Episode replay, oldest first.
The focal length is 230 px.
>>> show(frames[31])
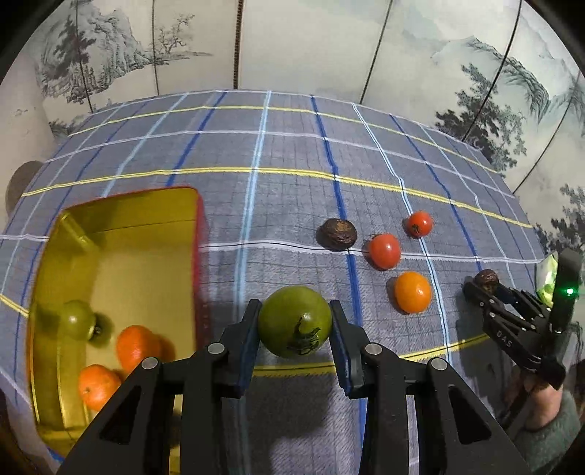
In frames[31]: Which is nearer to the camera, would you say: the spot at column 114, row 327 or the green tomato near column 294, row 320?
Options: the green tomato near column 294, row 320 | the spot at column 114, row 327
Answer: the green tomato near column 294, row 320
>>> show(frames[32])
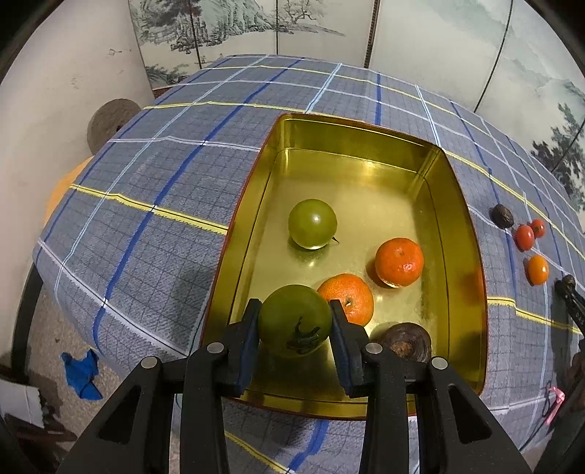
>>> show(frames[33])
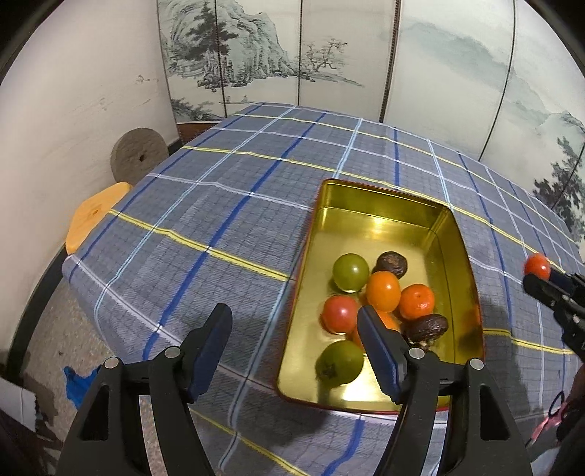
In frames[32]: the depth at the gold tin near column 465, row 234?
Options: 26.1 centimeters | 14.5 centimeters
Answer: 14.5 centimeters
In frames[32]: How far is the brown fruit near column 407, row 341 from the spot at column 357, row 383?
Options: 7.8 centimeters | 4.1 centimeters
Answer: 7.8 centimeters
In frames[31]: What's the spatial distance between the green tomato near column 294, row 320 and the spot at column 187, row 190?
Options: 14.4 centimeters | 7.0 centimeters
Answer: 14.4 centimeters
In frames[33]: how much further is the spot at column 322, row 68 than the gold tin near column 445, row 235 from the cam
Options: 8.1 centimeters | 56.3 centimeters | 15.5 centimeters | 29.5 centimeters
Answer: 56.3 centimeters
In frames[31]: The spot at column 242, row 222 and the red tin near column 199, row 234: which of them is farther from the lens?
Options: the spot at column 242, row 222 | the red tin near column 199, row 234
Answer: the spot at column 242, row 222
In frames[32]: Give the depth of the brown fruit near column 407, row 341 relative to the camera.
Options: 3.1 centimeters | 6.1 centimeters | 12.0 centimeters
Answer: 12.0 centimeters
